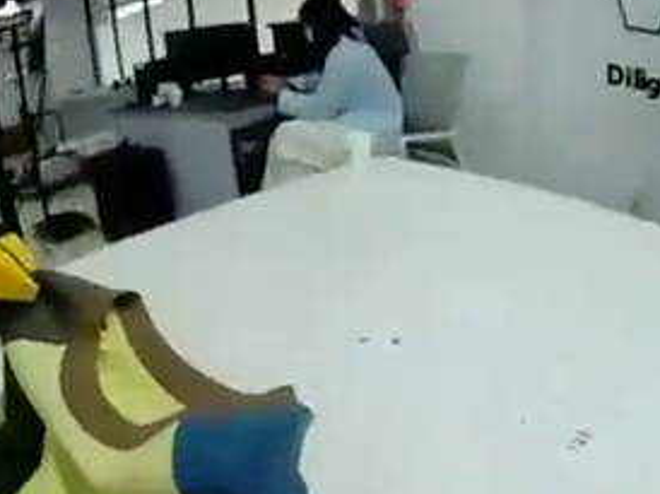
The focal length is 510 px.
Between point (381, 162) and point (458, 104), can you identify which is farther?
point (458, 104)

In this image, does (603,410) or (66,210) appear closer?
(603,410)

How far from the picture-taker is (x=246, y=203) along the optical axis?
0.905m

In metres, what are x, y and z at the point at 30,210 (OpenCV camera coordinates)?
(-2.514, -0.377, 3.793)

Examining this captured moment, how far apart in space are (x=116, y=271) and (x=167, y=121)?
2014 millimetres

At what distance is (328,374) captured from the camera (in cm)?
44.3

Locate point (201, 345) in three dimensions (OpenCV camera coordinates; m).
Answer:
(-0.128, 0.098, 0.492)

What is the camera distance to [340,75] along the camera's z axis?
81.69 inches

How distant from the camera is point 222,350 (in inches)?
19.05

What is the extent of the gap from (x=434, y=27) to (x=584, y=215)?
6.505 feet

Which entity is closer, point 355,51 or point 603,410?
point 603,410

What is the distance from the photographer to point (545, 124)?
7.825ft

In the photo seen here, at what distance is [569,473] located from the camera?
1.045ft

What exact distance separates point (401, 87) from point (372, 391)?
220.8cm

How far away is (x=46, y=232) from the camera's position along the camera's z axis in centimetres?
311.5

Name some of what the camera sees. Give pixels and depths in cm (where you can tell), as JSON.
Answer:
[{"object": "round white table", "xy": [634, 410], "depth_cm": 37.0}, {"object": "desk", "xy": [442, 254], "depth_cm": 66.9}, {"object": "garment", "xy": [92, 471]}]

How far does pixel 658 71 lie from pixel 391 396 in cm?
233.3

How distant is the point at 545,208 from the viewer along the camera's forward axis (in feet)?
2.723
